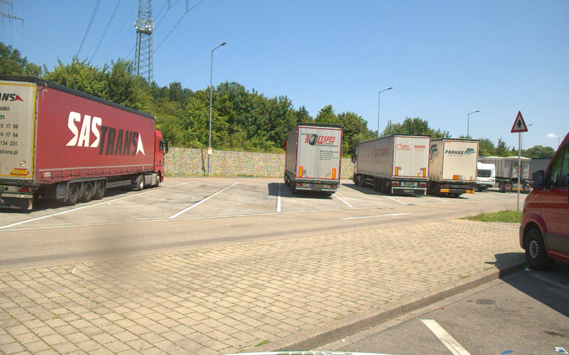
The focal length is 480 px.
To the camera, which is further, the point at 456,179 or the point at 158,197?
the point at 456,179

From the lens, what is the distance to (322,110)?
2784 inches

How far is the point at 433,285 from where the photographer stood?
6170mm

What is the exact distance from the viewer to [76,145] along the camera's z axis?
1743cm

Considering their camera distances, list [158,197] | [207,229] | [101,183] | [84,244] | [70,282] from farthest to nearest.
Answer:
[158,197] → [101,183] → [207,229] → [84,244] → [70,282]

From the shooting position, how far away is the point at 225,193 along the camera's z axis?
2690 centimetres

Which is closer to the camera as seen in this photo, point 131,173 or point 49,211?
point 49,211

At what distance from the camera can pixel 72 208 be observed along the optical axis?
55.3 ft

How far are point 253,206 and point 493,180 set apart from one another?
32.1 m

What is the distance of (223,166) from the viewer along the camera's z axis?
164ft

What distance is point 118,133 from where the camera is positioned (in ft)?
71.7

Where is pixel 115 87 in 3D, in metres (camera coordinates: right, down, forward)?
(-16.48, -7.88, 45.44)

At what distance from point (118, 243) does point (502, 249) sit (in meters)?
7.70

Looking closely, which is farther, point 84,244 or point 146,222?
point 146,222

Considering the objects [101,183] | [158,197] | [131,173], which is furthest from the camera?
[131,173]

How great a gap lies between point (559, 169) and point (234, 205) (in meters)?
14.5

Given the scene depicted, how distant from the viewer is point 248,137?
56.9 m

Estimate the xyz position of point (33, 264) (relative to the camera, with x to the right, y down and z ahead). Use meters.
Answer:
(-4.00, 1.34, 7.48)

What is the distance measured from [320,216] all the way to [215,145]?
118 ft

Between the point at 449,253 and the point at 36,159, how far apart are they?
12.3 m

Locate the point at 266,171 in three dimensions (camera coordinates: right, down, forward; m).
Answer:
(-2.57, -0.32, 54.31)

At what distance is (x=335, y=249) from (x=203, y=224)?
6.10 metres

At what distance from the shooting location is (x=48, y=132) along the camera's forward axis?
15272 mm
